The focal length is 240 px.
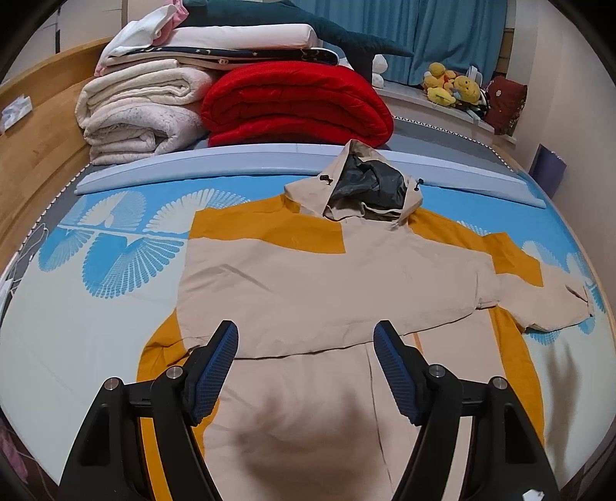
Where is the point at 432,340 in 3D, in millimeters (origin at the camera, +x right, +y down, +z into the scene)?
(177, 111, 286)

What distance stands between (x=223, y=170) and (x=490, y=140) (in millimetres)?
1403

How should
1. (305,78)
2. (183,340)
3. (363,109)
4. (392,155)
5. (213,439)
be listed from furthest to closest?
(392,155) → (363,109) → (305,78) → (183,340) → (213,439)

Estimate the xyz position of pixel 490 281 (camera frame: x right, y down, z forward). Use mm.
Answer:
(349, 38, 349)

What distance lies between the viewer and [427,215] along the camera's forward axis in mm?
450

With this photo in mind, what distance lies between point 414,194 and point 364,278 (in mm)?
192

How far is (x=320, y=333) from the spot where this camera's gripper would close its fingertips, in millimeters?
171

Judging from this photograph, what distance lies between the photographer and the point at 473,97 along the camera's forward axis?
80.9cm

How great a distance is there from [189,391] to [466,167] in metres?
0.923

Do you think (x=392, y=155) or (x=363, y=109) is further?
(x=392, y=155)

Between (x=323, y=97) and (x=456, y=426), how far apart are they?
66.4cm

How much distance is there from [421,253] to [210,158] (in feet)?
1.788

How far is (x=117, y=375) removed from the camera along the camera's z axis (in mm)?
226

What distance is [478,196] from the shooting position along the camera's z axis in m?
0.566

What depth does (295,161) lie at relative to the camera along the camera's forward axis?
1.825 feet

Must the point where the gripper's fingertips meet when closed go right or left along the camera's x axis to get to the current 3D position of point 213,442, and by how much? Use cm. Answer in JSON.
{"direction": "left", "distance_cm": 9.9}

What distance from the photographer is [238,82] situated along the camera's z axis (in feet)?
1.521

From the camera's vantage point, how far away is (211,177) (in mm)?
534

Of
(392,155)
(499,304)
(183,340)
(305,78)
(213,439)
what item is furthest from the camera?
(392,155)

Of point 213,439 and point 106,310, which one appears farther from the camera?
point 106,310

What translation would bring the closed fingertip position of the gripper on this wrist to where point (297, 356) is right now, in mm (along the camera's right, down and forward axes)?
(-10, 81, 141)

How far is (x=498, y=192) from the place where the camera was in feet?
1.912

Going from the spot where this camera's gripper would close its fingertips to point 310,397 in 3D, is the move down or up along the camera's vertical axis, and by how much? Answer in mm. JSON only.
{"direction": "down", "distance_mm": 121}

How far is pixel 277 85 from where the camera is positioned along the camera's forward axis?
0.484 m

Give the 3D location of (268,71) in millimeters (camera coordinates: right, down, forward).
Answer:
(-98, -484, 454)

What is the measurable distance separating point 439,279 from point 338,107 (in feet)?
1.664

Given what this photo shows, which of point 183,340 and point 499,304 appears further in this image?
point 499,304
